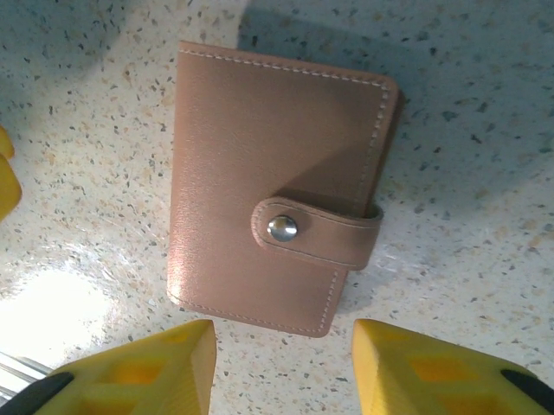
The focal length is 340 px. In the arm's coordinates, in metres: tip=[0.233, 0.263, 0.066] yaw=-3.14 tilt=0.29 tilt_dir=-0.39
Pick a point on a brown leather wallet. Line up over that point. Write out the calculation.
Brown leather wallet: at (281, 138)
Spot straight below the gripper: (310, 268)
Offset right in the image ≈ -0.009 m
Offset up in the image ≈ 0.049 m
Image right, in the arm's axes = (cos(yaw), sin(yaw)) = (cos(-3.14), sin(-3.14)) = (-1.000, -0.002)
Image up, in the arm's axes = (-sin(yaw), cos(yaw)) = (0.002, -1.000)
Move = offset right × image right + offset up × image up = -0.009 × (-1.000, -0.002) + 0.049 × (0.002, -1.000) = (0.009, -0.049) m
Target = tip + move = (0.233, 0.263) + (0.009, -0.049) = (0.242, 0.214) m
Length of the move = √(0.009² + (-0.049)²) = 0.050 m
Already lined up (within 0.02 m)? 0.050 ≥ 0.02, so no
